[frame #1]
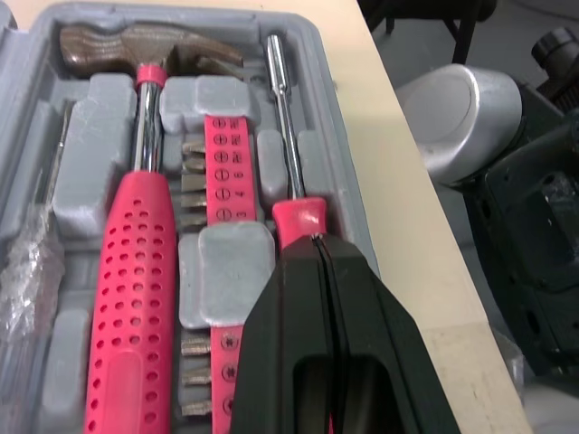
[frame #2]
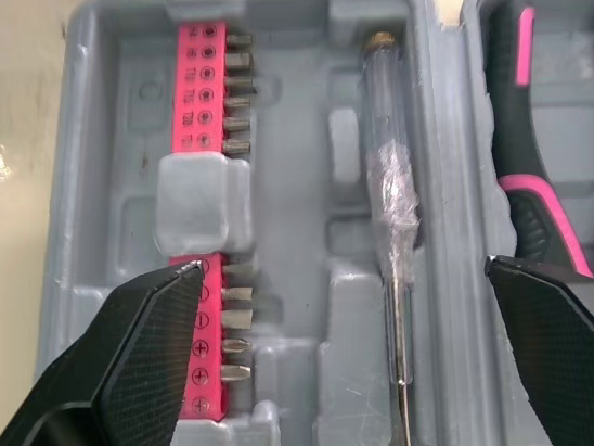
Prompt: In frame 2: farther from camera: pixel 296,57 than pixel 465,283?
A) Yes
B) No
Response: A)

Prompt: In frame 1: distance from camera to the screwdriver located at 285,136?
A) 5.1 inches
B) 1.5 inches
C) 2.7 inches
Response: A)

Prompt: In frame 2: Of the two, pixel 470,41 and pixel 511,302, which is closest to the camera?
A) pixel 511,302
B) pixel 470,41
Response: A)

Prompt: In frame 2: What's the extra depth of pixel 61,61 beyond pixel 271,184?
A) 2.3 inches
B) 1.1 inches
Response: B)

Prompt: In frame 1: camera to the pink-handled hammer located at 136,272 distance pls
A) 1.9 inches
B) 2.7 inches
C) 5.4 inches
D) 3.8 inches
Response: D)

